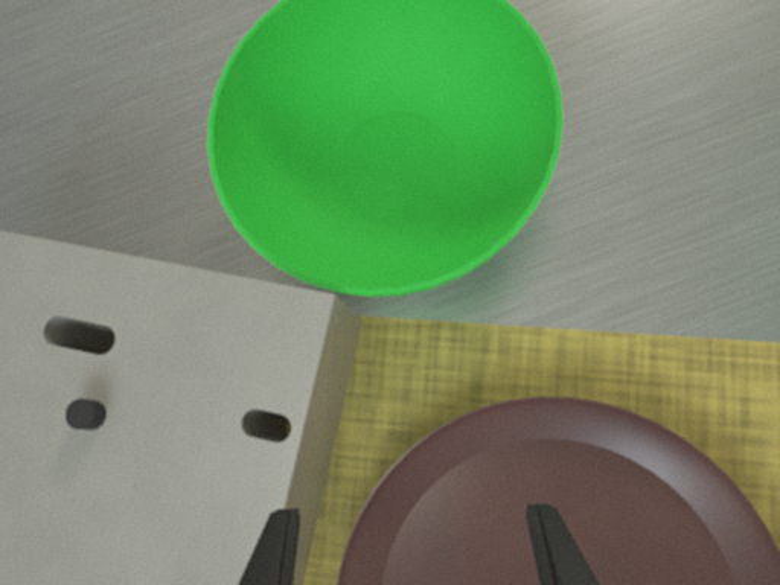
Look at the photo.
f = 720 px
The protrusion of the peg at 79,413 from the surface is 0.4 inches.
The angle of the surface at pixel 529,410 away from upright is 50 degrees.
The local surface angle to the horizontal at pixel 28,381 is 0 degrees.
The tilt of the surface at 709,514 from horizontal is 30 degrees.
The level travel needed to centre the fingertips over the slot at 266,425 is 3.4 inches.
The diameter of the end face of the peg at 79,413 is 0.5 inches.
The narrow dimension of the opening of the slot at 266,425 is 0.5 inches.
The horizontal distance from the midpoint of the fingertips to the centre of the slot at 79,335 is 7.5 inches.
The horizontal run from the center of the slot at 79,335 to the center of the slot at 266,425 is 4.1 inches.
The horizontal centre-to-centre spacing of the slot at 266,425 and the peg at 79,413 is 3.3 inches.
